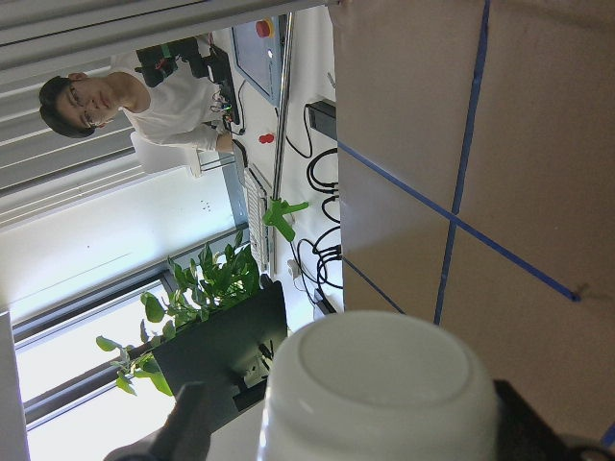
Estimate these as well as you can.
Comparing the surface at (x=405, y=111) with the surface at (x=515, y=67), the object at greater depth is the surface at (x=405, y=111).
Judging by eye, the surface at (x=429, y=55) is 18.1 inches from the camera.
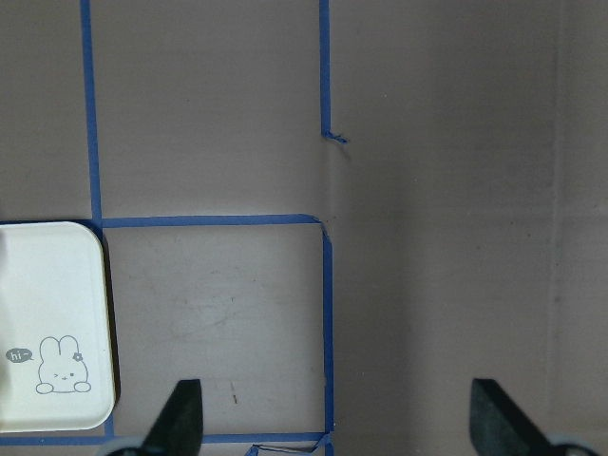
Judging by eye, the surface at (x=30, y=343) is 18.5 inches from the camera.
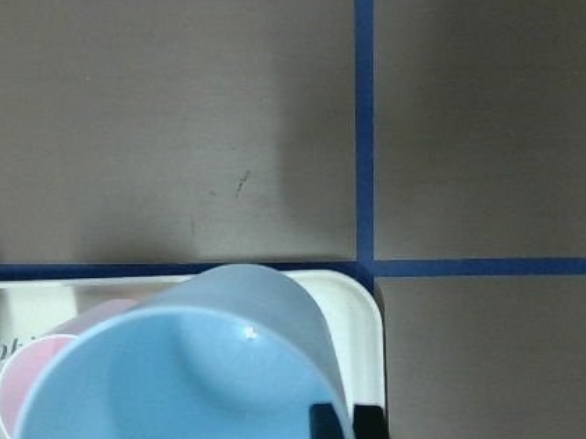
Judging by eye, the surface at (x=27, y=325) is 15.5 inches from the camera.
